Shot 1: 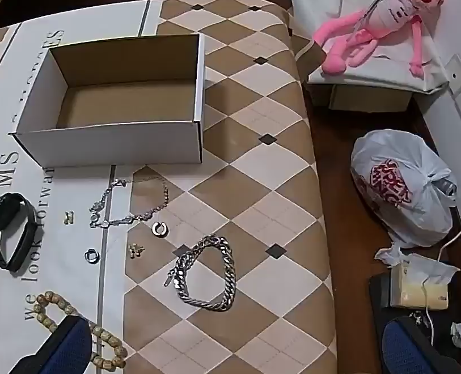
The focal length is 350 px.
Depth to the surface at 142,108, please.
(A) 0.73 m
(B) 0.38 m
B
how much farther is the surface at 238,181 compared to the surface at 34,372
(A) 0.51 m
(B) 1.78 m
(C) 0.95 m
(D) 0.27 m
D
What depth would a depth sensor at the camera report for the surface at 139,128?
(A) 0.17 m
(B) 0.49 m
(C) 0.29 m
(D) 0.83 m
C
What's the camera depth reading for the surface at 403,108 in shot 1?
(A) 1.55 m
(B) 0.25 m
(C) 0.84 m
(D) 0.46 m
C
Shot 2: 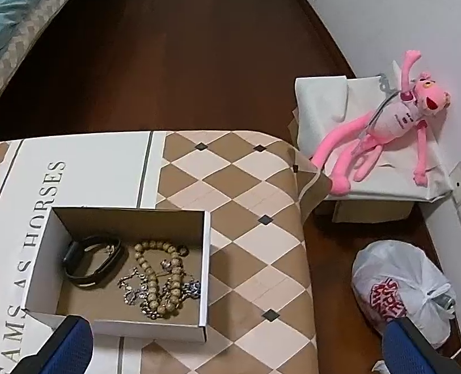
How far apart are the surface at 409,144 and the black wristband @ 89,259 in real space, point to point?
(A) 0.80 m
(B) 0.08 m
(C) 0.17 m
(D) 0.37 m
A
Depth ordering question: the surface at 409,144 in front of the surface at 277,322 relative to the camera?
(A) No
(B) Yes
A
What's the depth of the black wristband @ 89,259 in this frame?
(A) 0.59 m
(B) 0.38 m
B
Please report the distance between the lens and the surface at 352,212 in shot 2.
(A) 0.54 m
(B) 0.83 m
B
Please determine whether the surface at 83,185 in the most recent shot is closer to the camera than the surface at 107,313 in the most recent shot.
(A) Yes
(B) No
B
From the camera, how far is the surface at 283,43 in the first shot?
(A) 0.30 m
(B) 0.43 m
B
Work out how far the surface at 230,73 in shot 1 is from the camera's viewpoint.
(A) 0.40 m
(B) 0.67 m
A
